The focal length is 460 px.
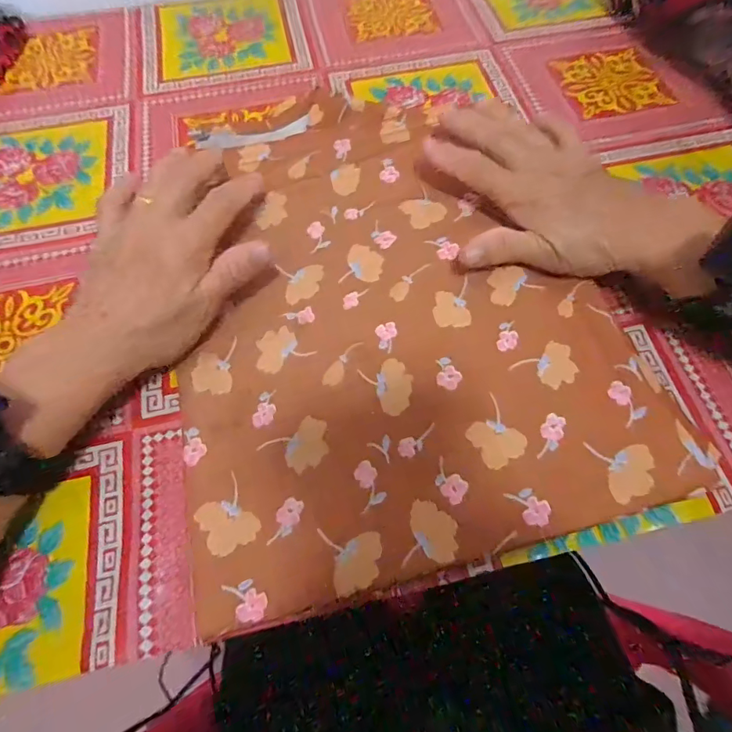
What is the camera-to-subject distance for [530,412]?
0.833 feet

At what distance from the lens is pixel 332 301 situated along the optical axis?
0.972 feet

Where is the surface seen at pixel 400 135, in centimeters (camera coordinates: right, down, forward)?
(2.7, -17.8, 34.8)

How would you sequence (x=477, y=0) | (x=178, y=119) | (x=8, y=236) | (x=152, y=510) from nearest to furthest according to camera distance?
(x=152, y=510), (x=8, y=236), (x=178, y=119), (x=477, y=0)

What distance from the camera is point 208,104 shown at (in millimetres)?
390

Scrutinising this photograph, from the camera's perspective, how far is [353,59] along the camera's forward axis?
0.407 metres

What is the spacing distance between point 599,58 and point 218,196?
356mm

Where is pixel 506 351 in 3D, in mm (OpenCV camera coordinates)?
(83, -9, 269)

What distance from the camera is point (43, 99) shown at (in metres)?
0.396

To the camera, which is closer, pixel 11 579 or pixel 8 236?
pixel 11 579

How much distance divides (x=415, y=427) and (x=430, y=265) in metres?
0.111

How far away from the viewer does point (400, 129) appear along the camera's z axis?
1.149 feet

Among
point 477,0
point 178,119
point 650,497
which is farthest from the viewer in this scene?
point 477,0

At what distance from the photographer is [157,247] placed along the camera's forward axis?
261mm

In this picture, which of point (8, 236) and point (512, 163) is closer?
point (512, 163)

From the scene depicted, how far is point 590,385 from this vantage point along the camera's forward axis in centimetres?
25.5

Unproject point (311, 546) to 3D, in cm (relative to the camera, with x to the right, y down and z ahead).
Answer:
(-2.7, 9.1, 23.8)

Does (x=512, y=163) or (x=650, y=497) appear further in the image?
(x=512, y=163)

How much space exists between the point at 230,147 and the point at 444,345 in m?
0.229

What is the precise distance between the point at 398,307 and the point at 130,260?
15.6 centimetres

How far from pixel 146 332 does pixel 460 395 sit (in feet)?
0.576

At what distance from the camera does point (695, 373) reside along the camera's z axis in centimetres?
26.9

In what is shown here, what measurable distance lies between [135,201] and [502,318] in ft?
0.761
